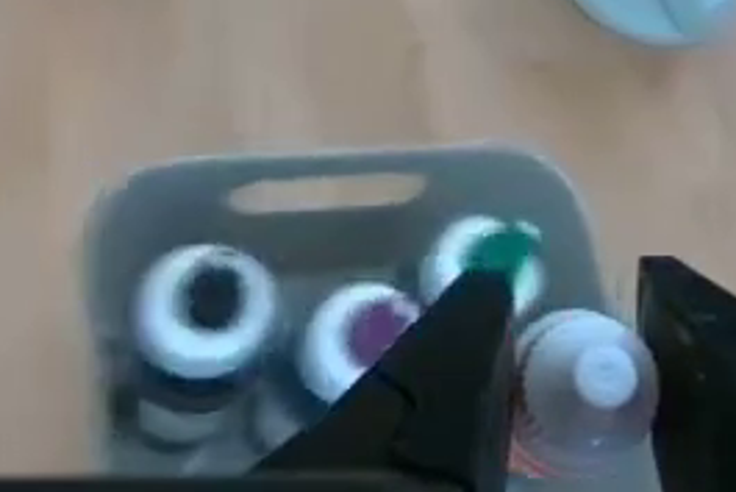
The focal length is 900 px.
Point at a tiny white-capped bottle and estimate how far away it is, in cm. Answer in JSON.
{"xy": [487, 243], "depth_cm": 24.6}
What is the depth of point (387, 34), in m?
0.377
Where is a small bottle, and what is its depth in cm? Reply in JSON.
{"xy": [584, 387], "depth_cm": 9.1}
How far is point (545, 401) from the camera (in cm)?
9.2
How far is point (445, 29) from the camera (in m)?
0.389
